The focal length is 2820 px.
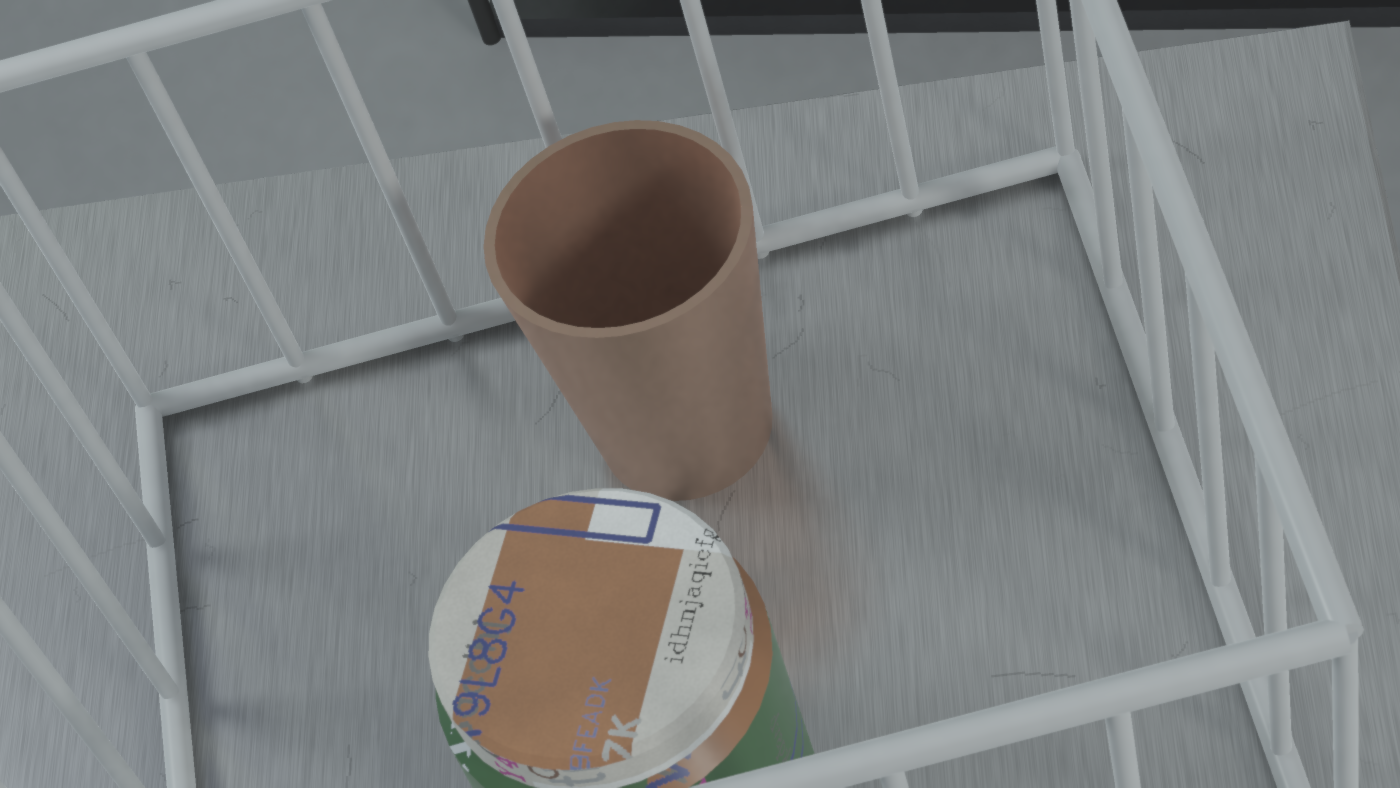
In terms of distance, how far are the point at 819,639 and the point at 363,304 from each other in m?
0.19

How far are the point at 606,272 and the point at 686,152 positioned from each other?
5.2 cm

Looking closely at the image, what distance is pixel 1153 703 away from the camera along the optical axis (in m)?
0.56

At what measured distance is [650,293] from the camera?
2.610 feet

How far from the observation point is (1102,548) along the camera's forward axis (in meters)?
0.76

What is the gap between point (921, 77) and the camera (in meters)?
1.71

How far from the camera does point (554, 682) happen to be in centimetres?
64.5

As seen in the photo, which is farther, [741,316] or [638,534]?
[741,316]

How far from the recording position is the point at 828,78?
172.7cm

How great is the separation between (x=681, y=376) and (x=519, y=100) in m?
1.05

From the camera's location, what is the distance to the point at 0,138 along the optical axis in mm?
1833

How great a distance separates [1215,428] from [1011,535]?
0.337 ft

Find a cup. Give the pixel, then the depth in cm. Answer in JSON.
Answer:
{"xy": [632, 261], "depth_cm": 78.6}

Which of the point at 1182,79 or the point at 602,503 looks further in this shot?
the point at 1182,79

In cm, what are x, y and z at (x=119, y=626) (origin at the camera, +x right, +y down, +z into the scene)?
(-15.3, 6.1, 74.4)

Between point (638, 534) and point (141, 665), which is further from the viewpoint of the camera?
point (141, 665)

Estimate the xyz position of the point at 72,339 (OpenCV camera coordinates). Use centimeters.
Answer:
(-19.4, -1.7, 86.9)

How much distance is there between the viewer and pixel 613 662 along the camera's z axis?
64.5 cm
